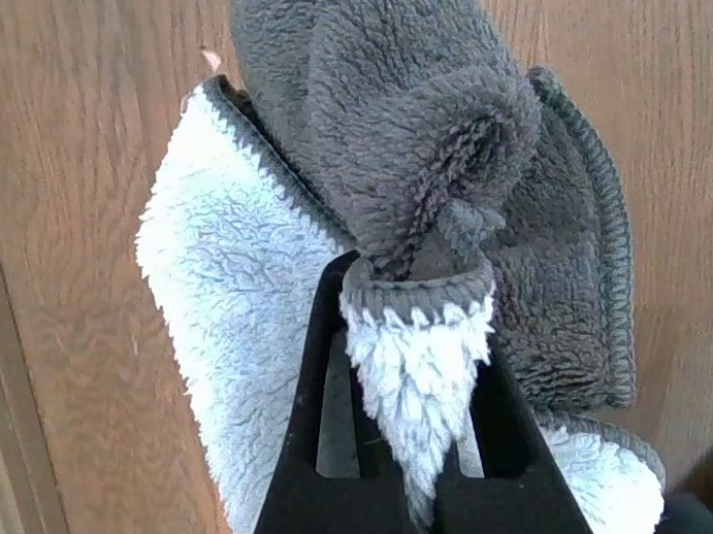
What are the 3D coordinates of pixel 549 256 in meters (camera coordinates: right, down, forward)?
(0.038, -0.002, 0.135)

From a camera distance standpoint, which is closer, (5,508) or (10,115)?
(10,115)

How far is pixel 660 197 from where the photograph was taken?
47.0cm

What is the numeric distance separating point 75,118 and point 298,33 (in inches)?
14.44

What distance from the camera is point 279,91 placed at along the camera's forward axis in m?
0.12

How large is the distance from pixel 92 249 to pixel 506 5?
318 millimetres

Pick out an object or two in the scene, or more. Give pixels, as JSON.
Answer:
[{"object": "cloth", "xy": [397, 133]}]

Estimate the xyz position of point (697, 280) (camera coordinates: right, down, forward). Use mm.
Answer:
(245, 11, 494)

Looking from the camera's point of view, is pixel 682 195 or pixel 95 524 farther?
pixel 95 524

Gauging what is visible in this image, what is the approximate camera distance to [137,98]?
0.43 m

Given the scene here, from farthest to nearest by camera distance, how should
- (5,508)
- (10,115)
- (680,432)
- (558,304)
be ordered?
1. (680,432)
2. (5,508)
3. (10,115)
4. (558,304)

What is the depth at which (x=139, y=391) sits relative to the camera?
20.44 inches

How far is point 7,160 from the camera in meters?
0.45

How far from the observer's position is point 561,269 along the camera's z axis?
0.14 m

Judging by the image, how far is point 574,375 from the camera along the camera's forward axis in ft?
0.44

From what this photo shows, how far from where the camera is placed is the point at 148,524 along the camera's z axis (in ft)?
1.88

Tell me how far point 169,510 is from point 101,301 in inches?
8.02

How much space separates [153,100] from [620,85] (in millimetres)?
299
